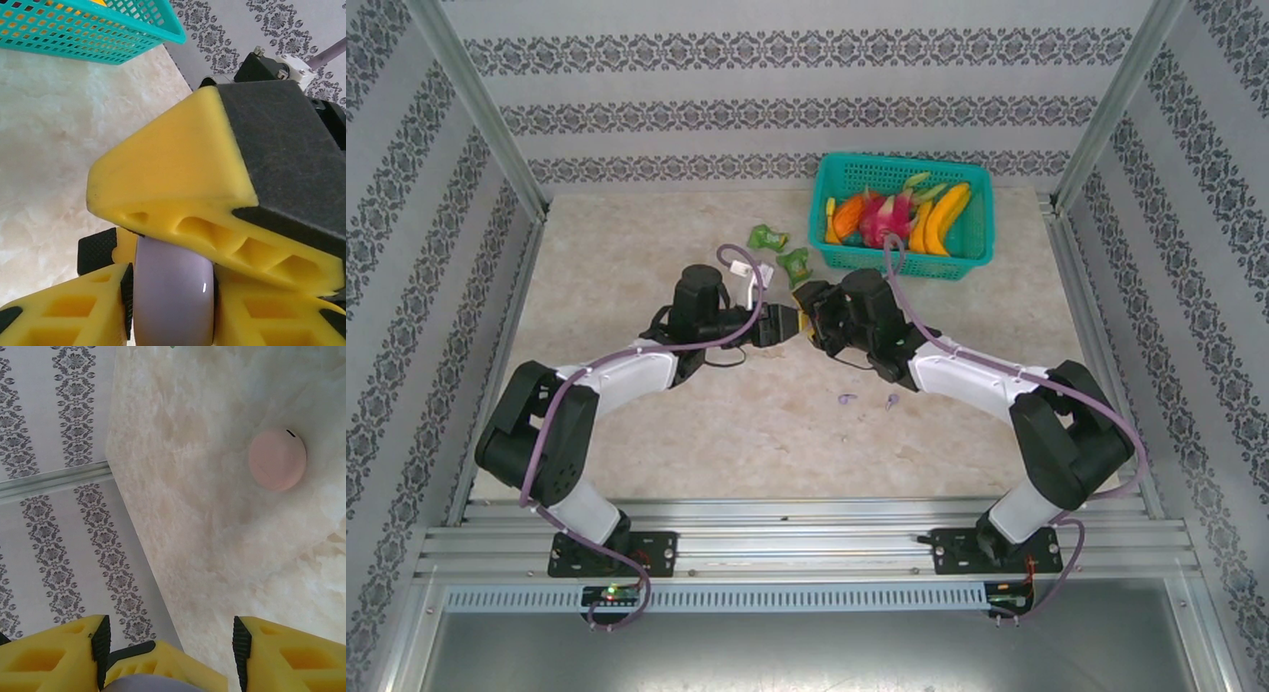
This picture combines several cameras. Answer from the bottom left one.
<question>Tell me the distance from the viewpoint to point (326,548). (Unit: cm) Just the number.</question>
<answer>21.6</answer>
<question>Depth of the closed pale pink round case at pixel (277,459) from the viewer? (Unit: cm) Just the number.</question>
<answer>21.0</answer>
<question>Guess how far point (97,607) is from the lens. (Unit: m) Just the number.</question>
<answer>0.663</answer>
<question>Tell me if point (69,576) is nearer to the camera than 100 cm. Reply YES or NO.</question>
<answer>YES.</answer>
